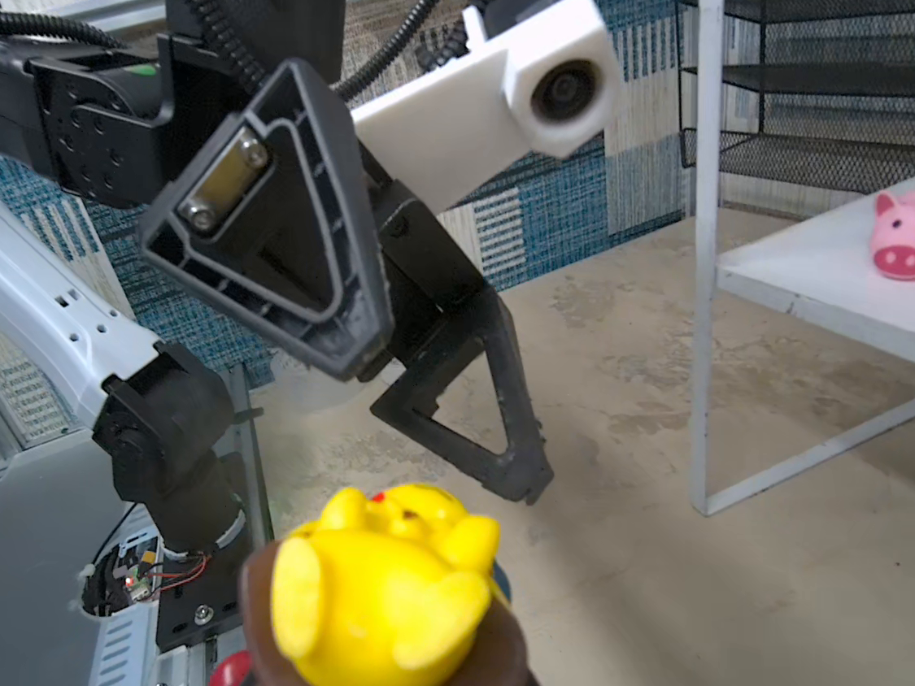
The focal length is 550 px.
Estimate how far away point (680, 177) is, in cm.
83.5
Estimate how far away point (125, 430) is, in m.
0.362
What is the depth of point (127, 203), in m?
0.259
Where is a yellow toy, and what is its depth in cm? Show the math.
Position in the image: (385, 591)
Endpoints: (269, 595), (454, 674)
Apparent size = √((454 − 269)² + (674 − 595)²) = 201 px
Actual size ≈ 2.6 cm
Distance = focal length × actual size ÷ apparent size = 550 × 2.6 ÷ 201 = 7.1 cm
